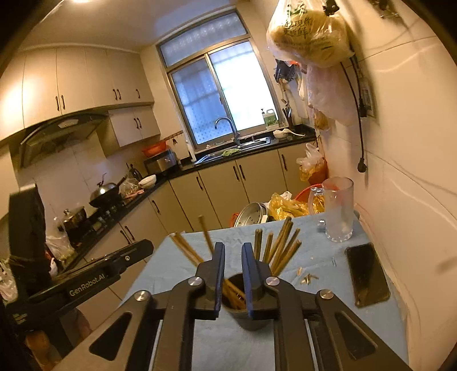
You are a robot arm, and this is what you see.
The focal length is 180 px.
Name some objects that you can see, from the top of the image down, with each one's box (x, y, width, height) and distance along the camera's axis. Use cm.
- white plastic bag: [306, 65, 52, 61]; 43.8 cm
- white bowl: [273, 130, 15, 9]; 134.2 cm
- white plastic bag: [296, 143, 28, 38]; 108.1 cm
- metal cooking pot: [89, 173, 38, 35]; 114.1 cm
- white bowl: [139, 175, 17, 14]; 144.6 cm
- clear glass mug: [308, 177, 46, 65]; 32.9 cm
- yellow plastic bag: [269, 193, 55, 27]; 83.9 cm
- metal colander: [234, 202, 34, 25]; 97.4 cm
- black smartphone: [345, 243, 45, 65]; 23.4 cm

